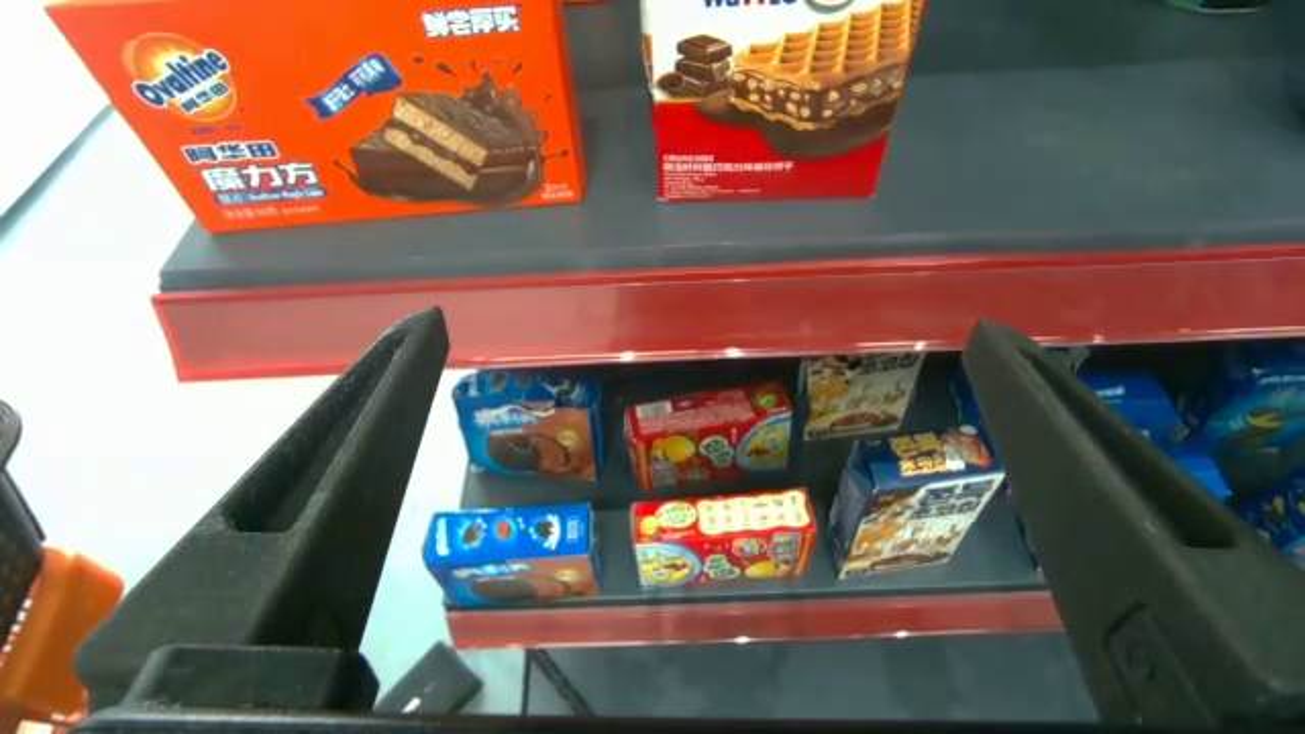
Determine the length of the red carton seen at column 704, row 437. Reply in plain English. Around 5.8 inches long.
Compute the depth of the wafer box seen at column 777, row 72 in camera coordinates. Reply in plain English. About 9.8 inches.
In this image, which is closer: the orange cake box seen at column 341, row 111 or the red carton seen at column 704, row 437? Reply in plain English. The orange cake box is the nearer one.
